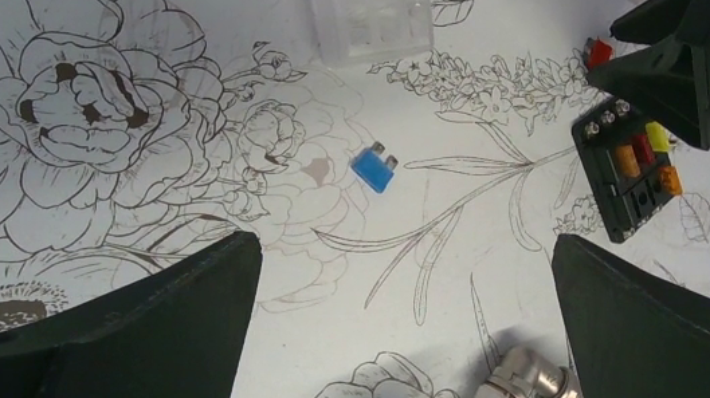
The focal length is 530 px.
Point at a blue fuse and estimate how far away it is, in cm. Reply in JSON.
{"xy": [376, 172], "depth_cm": 25.4}
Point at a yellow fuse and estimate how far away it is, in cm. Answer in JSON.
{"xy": [659, 141], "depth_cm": 31.6}
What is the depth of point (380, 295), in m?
0.262
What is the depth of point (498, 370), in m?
0.286
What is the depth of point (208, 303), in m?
0.112
